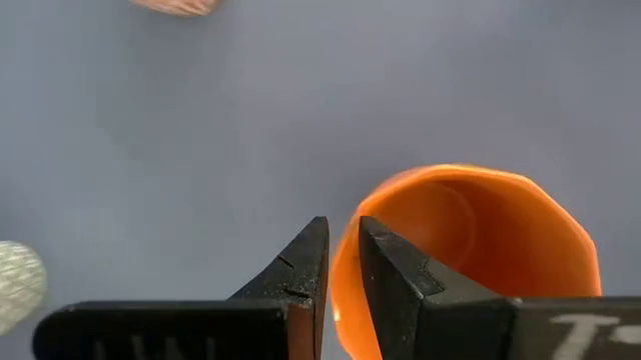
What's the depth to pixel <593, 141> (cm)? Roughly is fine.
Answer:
18 centimeters.
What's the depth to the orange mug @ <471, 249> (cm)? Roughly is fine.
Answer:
17 centimeters.
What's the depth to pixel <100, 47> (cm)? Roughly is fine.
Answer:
23 centimeters.
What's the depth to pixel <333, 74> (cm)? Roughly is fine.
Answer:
20 centimeters.
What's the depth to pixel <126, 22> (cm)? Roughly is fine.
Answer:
22 centimeters.
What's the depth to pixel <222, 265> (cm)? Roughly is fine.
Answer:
23 centimeters.
